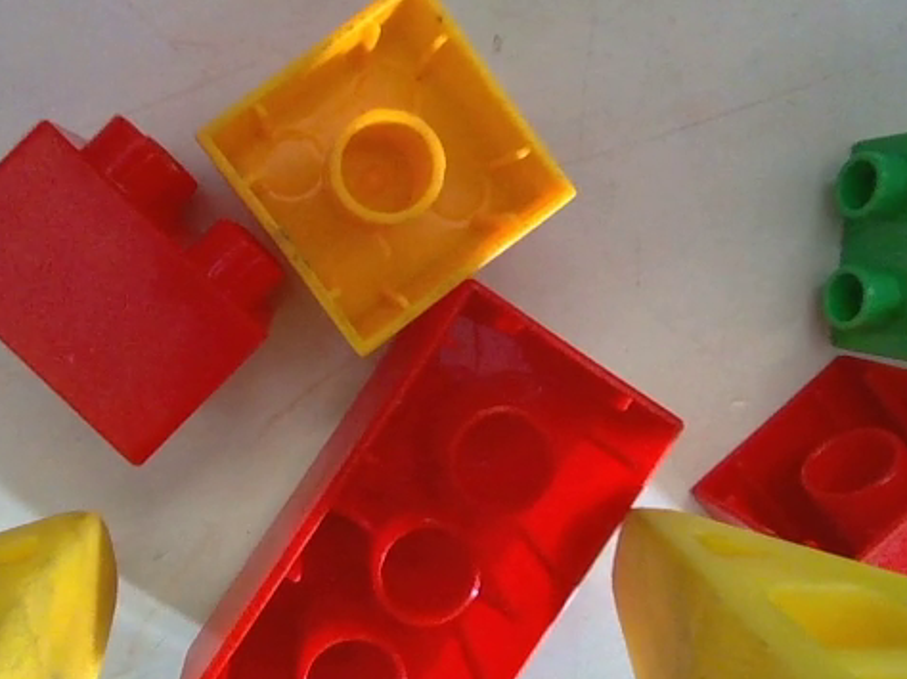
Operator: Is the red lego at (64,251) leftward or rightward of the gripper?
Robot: Left
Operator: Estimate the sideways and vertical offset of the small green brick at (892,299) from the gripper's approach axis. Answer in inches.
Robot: 2.8 inches to the right, then 1.0 inches up
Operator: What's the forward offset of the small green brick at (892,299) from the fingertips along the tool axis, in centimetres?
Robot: 1.9 centimetres
